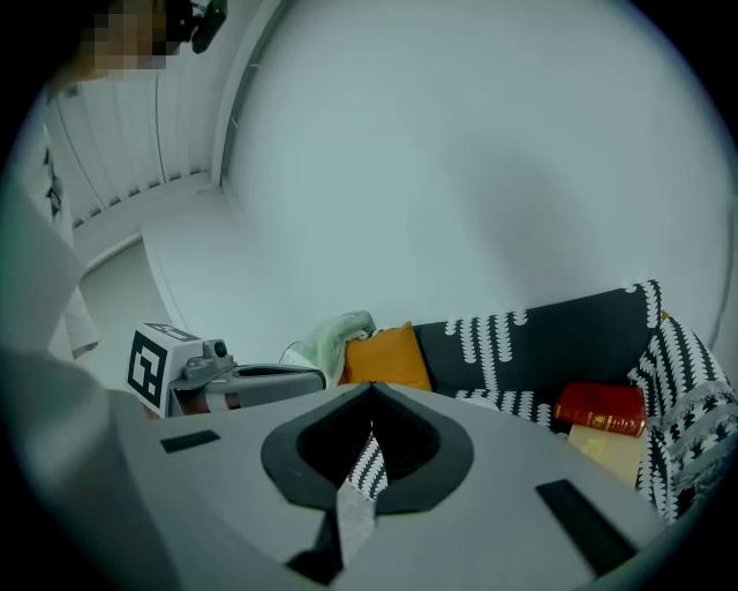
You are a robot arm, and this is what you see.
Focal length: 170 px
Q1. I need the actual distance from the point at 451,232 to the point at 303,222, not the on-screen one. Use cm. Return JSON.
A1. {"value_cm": 85.1}

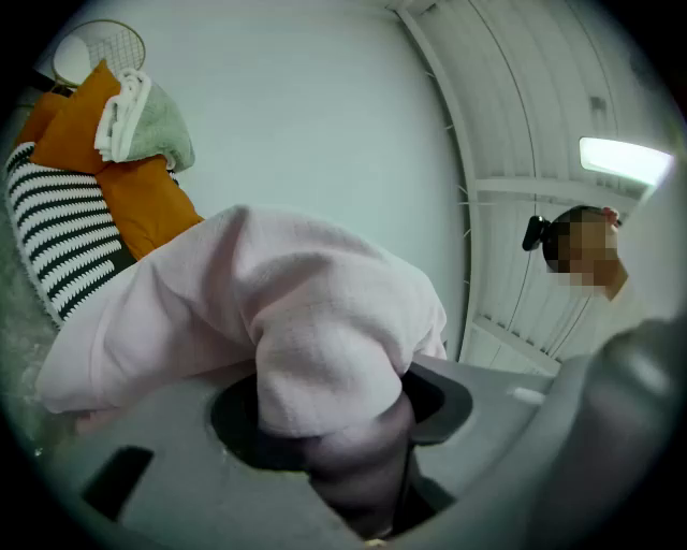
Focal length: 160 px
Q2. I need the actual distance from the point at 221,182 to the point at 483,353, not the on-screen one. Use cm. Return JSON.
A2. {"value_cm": 394.3}

